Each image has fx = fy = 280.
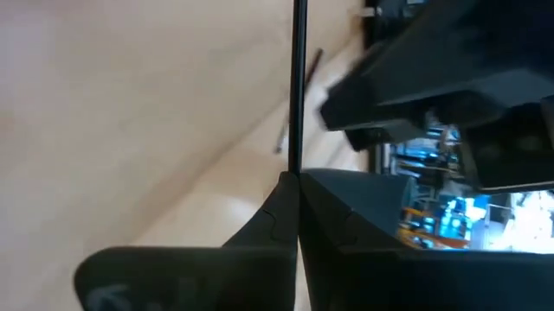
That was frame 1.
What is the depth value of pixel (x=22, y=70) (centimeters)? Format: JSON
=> {"result_cm": 11.7}
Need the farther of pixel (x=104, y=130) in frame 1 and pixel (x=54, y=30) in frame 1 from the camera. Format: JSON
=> {"result": "pixel (x=104, y=130) in frame 1"}
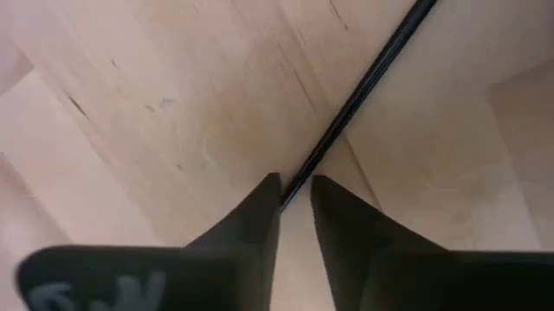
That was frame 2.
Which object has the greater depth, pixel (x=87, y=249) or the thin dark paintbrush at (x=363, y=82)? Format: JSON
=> {"result": "thin dark paintbrush at (x=363, y=82)"}
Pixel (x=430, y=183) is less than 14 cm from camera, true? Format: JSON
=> {"result": true}
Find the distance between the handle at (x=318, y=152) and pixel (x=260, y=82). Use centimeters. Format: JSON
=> {"result_cm": 3.0}
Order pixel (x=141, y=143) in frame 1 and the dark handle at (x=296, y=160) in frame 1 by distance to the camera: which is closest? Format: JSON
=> {"result": "dark handle at (x=296, y=160) in frame 1"}
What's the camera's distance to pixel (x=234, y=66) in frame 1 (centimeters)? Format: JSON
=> {"result_cm": 22.1}
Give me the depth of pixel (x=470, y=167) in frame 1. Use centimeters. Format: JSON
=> {"result_cm": 16.6}
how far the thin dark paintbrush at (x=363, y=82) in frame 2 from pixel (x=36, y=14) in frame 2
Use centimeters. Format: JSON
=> {"result_cm": 10.8}
